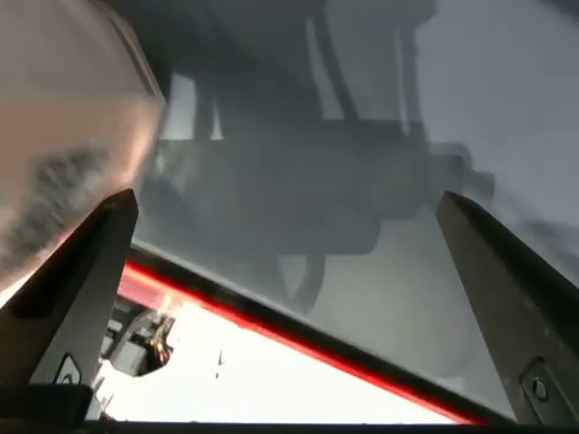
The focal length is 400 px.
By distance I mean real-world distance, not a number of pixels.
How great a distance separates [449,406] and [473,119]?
0.12m

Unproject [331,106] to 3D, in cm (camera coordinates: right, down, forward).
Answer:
(1.4, -3.8, 13.7)

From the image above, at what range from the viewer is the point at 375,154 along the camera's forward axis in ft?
0.47

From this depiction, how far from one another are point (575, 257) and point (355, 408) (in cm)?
11.0

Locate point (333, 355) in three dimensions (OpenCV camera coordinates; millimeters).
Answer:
(18, 58, 167)

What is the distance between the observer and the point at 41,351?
6.5cm

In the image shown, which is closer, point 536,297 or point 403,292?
point 536,297

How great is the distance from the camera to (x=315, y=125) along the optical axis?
13.9 centimetres

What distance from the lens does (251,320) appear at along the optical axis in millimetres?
159

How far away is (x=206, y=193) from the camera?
5.64 inches

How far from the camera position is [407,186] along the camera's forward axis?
0.485 feet

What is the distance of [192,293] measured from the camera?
0.497 ft

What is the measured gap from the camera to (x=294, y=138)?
14.0cm

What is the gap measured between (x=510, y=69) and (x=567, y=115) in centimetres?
2.8

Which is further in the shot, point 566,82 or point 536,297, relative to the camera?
point 566,82

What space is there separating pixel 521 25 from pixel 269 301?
0.13 m

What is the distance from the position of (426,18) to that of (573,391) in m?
0.11

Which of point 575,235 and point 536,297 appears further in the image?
point 575,235

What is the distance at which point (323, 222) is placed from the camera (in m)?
0.15

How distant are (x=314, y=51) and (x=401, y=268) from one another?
3.38 inches

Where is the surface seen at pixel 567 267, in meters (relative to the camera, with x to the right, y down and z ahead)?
(0.108, 0.020, 0.163)
